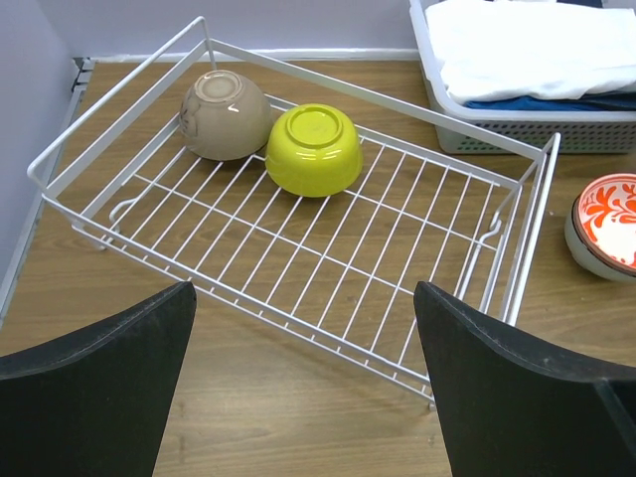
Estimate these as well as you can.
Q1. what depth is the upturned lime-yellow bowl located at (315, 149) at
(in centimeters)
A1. 39.7 centimeters.

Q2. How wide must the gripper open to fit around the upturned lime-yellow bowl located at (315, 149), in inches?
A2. 4.1 inches.

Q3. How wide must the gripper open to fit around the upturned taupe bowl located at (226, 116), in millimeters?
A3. 102 millimeters.

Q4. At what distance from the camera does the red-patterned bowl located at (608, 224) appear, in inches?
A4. 17.0 inches.

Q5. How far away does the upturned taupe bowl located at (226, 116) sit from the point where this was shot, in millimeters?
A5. 419 millimeters.

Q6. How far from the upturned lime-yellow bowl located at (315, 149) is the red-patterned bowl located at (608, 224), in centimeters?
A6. 33.8 centimeters.

